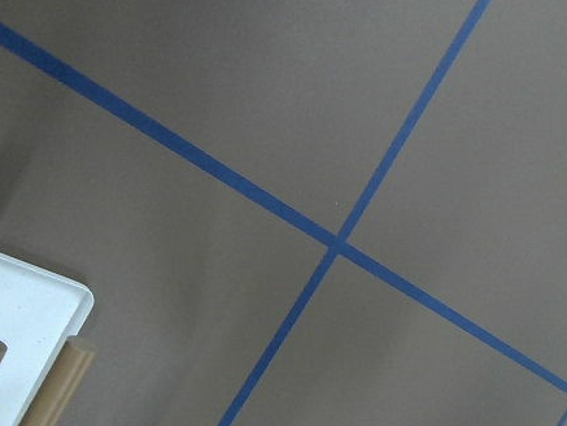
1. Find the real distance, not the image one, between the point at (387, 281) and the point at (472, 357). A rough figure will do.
Approximately 0.14 meters.
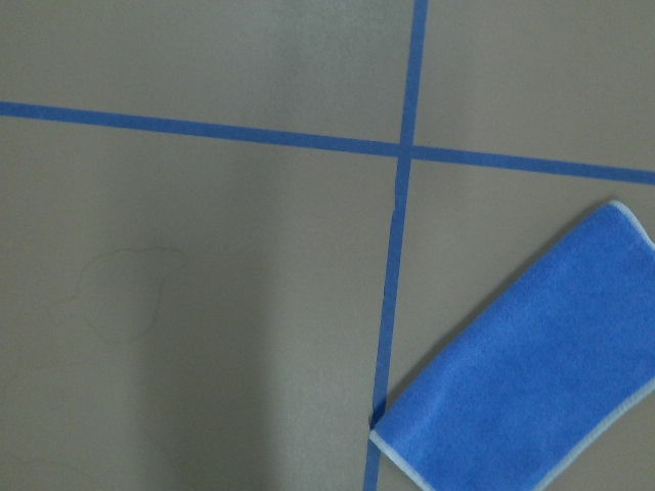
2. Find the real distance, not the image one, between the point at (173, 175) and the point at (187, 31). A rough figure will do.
Approximately 0.11 meters.
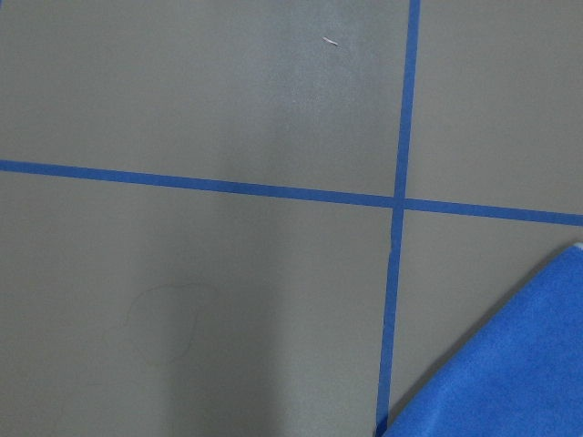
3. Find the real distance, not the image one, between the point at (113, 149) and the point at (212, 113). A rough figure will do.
Approximately 0.10 meters.
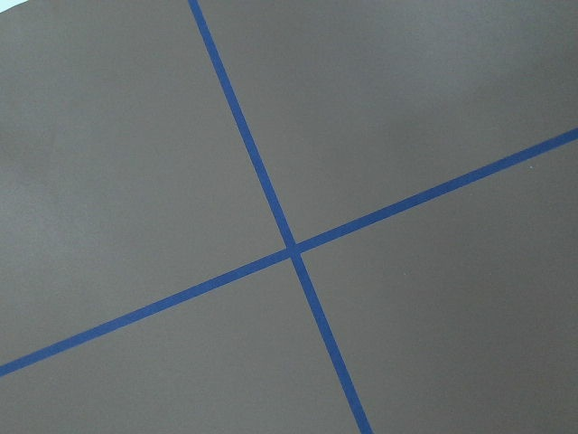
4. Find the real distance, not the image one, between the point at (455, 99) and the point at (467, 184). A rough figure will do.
Approximately 0.09 meters.
